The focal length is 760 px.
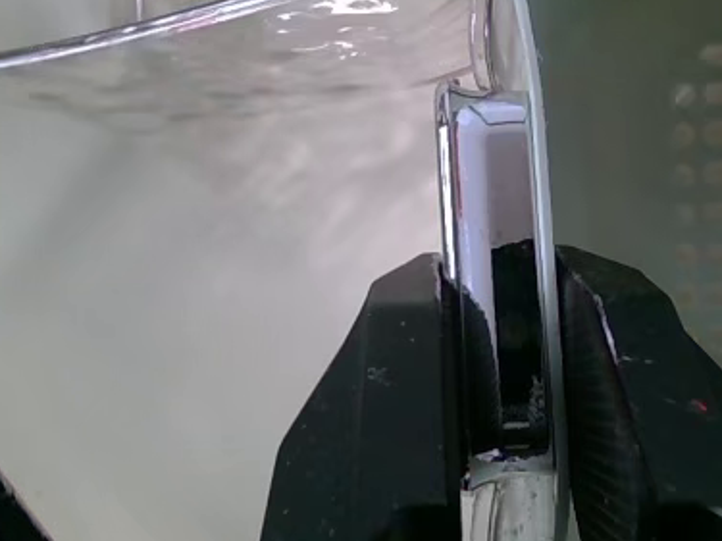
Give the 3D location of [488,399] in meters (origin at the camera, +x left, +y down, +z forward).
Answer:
(-0.013, 0.013, 0.078)

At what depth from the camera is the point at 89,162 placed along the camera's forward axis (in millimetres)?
224

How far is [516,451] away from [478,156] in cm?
3.1

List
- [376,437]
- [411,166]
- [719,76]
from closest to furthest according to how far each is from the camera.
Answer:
[376,437], [719,76], [411,166]

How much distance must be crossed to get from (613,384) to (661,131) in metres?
0.082

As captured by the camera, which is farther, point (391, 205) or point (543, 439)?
point (391, 205)

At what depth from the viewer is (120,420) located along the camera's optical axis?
0.713 ft

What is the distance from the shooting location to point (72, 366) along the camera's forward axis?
22.4 cm

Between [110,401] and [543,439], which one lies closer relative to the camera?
[543,439]

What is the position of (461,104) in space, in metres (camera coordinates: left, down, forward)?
(-0.011, -0.019, 0.083)

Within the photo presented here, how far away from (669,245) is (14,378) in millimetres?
190

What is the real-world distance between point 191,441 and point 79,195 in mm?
79

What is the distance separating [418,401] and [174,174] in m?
0.163

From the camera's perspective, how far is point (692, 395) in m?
0.063

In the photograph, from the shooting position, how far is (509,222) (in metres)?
0.080

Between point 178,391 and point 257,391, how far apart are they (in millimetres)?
24

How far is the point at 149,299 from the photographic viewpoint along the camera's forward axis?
21.5 cm

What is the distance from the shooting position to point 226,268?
206 mm

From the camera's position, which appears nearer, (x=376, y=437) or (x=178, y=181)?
(x=376, y=437)

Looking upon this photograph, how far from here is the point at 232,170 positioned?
206 mm

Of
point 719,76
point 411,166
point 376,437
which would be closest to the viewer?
point 376,437

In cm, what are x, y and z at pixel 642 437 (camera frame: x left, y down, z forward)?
(-2.3, 1.4, 6.0)

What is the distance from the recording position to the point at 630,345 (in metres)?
0.067
